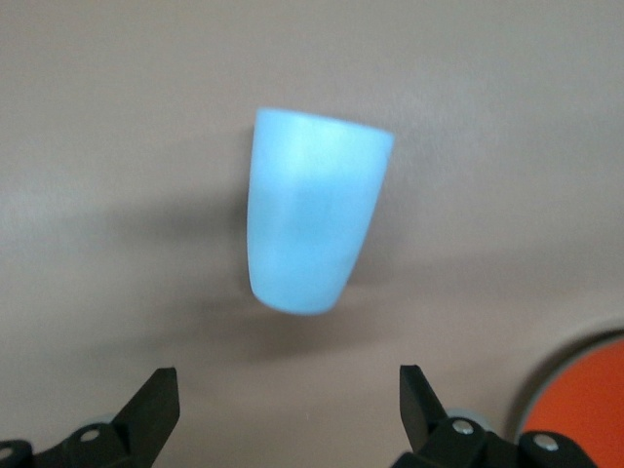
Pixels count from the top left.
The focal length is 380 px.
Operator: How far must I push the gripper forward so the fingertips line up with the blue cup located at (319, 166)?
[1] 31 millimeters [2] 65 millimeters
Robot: 1
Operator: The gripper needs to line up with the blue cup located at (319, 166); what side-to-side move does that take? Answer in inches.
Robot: Right by 0.5 inches
